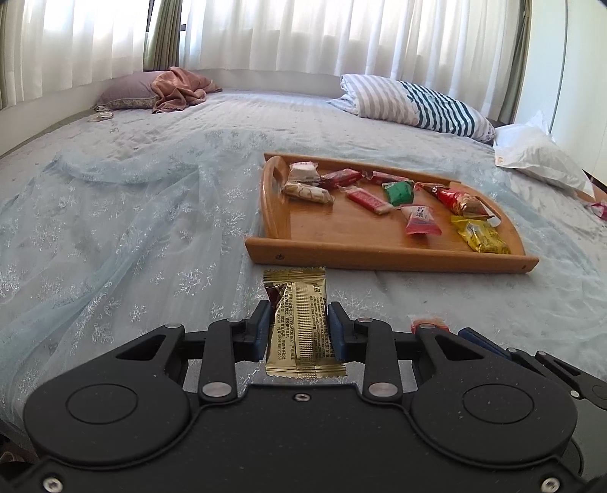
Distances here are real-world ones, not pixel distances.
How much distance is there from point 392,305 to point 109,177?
1.373 feet

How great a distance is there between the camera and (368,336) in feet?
0.298

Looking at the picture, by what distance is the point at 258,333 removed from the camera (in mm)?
102

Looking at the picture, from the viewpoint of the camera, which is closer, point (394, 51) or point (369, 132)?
point (369, 132)

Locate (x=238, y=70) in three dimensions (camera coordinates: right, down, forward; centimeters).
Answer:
(-38.8, -101.8, 147.4)

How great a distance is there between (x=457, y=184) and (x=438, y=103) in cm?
109.2

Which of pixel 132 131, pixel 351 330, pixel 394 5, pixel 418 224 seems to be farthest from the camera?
pixel 394 5

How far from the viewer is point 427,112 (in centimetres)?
120.5

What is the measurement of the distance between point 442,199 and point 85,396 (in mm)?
472

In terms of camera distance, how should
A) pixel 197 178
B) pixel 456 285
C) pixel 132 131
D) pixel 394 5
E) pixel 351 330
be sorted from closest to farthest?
1. pixel 351 330
2. pixel 456 285
3. pixel 197 178
4. pixel 132 131
5. pixel 394 5

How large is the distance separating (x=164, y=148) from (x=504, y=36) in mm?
2237

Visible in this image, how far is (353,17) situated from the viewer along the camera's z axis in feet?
4.199

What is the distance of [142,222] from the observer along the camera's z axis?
10.46 inches

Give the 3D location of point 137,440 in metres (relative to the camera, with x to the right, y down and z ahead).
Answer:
(-0.032, 0.039, 0.037)

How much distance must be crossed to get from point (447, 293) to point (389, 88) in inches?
49.39

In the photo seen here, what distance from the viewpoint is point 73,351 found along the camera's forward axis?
0.138 metres

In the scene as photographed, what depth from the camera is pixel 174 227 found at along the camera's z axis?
11.06 inches

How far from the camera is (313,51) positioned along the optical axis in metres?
1.421

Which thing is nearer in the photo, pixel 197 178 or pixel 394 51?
pixel 197 178

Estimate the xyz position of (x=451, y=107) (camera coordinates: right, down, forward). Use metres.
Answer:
(0.826, -0.726, 1.291)

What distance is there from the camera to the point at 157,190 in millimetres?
340

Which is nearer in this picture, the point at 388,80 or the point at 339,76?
the point at 388,80

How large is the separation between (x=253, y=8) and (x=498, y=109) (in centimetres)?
178.1
